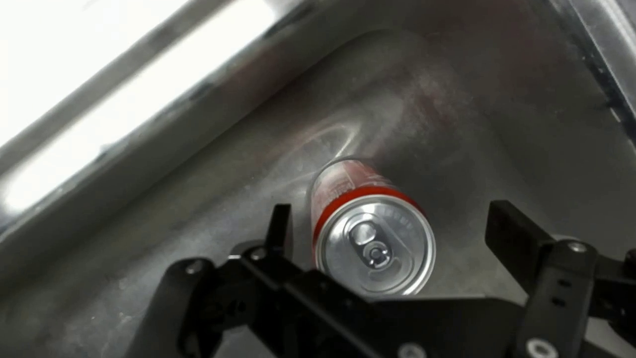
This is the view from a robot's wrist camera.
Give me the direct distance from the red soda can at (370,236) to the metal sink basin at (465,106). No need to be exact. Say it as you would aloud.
thirteen centimetres
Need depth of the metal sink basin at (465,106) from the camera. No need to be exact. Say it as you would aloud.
twenty-four centimetres
